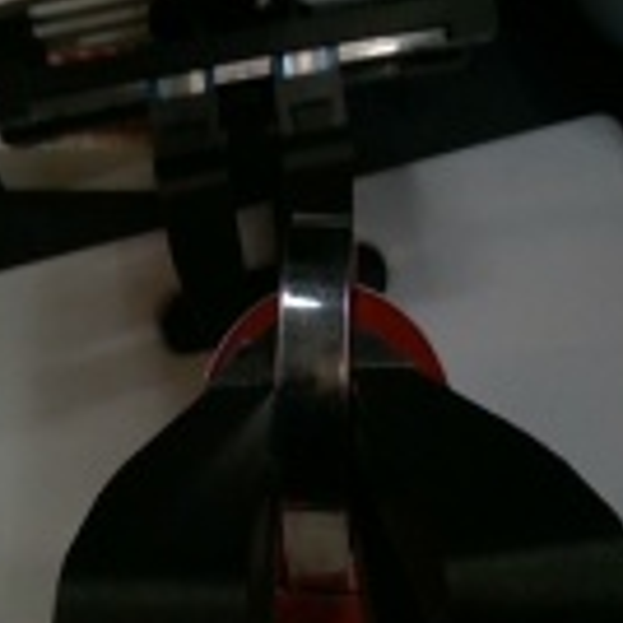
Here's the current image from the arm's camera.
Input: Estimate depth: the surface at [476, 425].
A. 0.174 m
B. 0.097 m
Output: B. 0.097 m
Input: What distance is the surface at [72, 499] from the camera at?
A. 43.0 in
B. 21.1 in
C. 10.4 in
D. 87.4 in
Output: C. 10.4 in
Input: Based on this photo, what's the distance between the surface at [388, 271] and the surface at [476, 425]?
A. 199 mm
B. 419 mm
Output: A. 199 mm
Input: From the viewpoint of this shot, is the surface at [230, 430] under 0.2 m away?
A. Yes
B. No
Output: A. Yes
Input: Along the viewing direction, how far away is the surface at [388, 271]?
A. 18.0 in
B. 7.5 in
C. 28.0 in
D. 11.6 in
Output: D. 11.6 in
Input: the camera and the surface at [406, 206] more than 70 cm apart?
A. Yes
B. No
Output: B. No
